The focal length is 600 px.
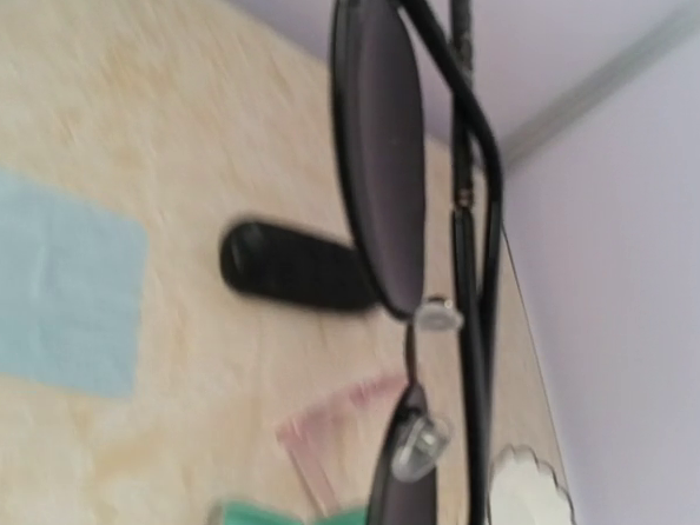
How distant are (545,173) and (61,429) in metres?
0.769

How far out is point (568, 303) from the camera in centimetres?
76.3

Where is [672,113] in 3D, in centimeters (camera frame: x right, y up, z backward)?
(43.4, 20.0, -73.8)

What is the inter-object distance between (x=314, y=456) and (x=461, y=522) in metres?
0.158

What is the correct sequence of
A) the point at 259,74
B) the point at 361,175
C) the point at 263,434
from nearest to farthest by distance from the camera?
the point at 361,175 → the point at 263,434 → the point at 259,74

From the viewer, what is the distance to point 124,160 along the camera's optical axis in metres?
0.440

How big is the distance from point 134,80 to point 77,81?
0.191ft

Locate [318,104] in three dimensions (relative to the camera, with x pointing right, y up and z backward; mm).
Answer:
(-36, 184, -687)

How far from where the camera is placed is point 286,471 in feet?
1.301

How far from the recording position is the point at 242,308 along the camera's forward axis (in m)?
0.446

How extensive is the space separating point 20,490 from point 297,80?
53.2 centimetres

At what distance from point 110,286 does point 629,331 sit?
0.580m

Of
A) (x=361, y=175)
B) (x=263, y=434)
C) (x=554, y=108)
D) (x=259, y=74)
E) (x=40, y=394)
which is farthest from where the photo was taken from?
(x=554, y=108)

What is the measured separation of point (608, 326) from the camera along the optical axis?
27.66 inches

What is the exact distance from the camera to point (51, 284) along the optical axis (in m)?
0.348

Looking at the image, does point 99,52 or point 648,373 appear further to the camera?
point 648,373

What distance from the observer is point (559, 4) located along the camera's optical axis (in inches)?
29.62

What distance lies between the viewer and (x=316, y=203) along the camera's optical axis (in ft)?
1.907

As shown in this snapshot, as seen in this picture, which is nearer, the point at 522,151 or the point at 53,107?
the point at 53,107

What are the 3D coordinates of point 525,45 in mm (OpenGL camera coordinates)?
(248, 308, -804)

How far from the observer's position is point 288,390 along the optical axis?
1.427 ft

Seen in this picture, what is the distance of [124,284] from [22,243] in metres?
0.071

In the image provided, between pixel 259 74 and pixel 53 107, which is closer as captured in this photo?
pixel 53 107
